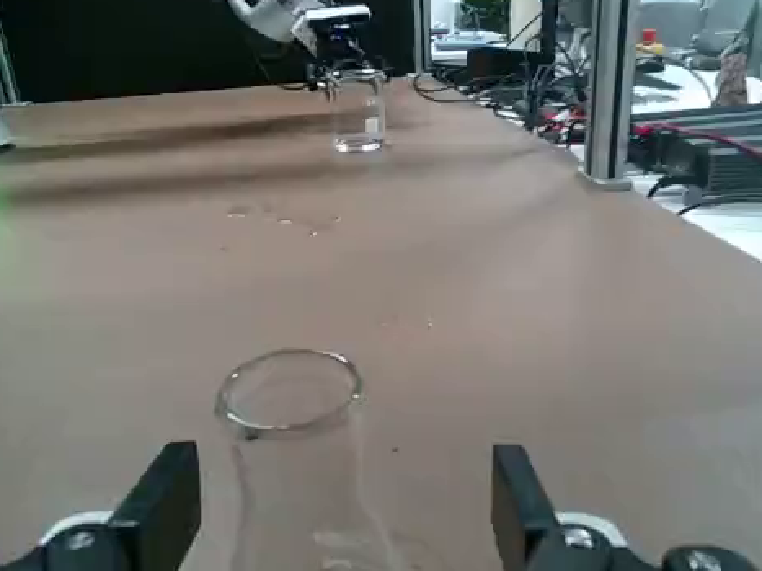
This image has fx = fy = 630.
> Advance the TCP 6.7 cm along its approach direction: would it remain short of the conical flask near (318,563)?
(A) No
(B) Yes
B
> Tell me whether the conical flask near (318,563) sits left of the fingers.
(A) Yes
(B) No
A
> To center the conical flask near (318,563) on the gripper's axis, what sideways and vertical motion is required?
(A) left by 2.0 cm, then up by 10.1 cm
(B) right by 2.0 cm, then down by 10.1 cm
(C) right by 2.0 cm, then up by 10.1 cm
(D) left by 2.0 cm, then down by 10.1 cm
D
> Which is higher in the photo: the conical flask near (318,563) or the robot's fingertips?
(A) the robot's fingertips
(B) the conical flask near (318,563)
A
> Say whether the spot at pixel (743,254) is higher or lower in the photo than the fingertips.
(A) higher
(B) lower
A
